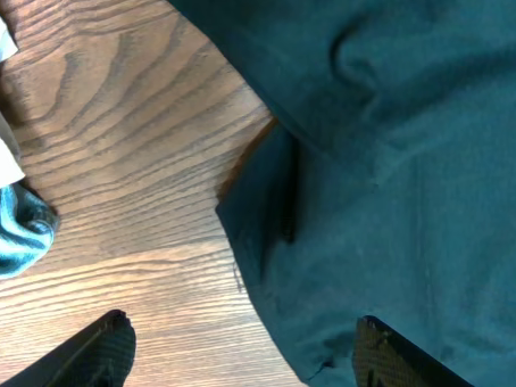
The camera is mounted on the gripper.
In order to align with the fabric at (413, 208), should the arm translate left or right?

I'm going with right.

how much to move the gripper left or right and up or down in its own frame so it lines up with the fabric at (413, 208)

You'd move 0.096 meters right and 0.024 meters down.

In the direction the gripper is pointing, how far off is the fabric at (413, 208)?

Approx. 0.114 meters.

